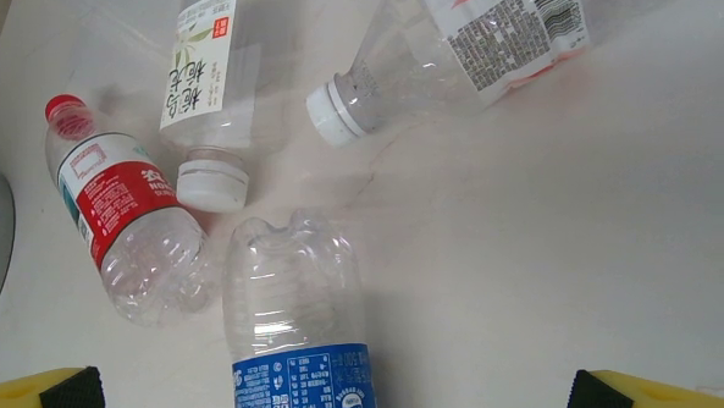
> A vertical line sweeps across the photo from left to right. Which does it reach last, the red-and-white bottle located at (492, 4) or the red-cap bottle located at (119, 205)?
the red-and-white bottle
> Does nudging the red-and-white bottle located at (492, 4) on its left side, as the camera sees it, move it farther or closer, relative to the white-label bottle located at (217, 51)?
farther
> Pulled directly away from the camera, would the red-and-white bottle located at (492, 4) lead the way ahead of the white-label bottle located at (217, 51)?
no
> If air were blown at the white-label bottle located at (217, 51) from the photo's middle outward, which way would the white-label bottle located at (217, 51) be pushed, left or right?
left
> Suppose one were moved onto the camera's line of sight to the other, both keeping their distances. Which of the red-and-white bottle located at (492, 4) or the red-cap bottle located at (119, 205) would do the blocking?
the red-and-white bottle
